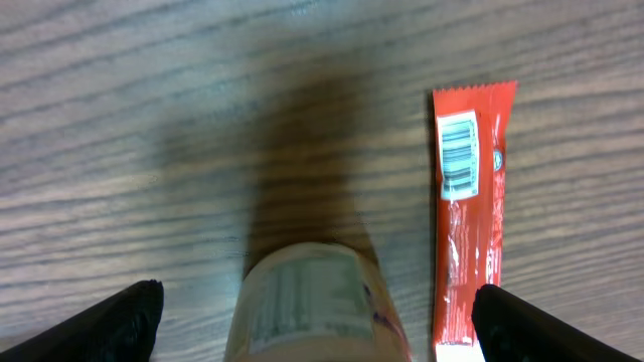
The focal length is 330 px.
> Is the gap between the camera and the spot at (x=362, y=125) smaller than 3 inches?
A) No
B) Yes
A
> Report the point-to-point distance between the spot at (x=500, y=184) and the spot at (x=58, y=302).
A) 2.2 inches
B) 7.7 inches
C) 4.1 inches
D) 1.2 inches
B
> I'm trying to figure out if the spot at (x=372, y=42) or the spot at (x=58, y=302) is closer to the camera. Which?
A) the spot at (x=372, y=42)
B) the spot at (x=58, y=302)
A
> Please verify whether the lens is less than 9.4 inches from the spot at (x=307, y=53).
A) Yes
B) No
A
> So which is further, the spot at (x=159, y=64) or the spot at (x=503, y=334)?
A) the spot at (x=503, y=334)
B) the spot at (x=159, y=64)
B
> Not the pixel distance, the real one: how far is the spot at (x=307, y=53) from the spot at (x=503, y=334)?
A) 4.0 inches
B) 1.9 inches
A
> Please estimate how far the spot at (x=159, y=64) lies from the spot at (x=372, y=42).
A) 4.5 inches
B) 2.9 inches
C) 1.2 inches
D) 1.9 inches
B
